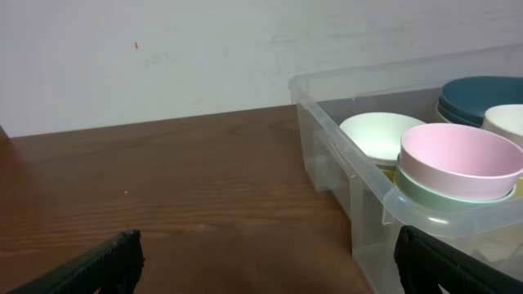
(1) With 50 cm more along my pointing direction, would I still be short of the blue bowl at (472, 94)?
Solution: No.
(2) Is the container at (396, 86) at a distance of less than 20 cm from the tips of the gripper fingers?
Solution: No.
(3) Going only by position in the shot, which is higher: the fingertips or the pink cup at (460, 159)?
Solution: The pink cup at (460, 159).
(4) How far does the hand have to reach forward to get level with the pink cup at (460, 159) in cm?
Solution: 11.1 cm.
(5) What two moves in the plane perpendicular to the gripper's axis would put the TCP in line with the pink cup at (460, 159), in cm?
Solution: 15.5 cm to the right / 2.7 cm down.
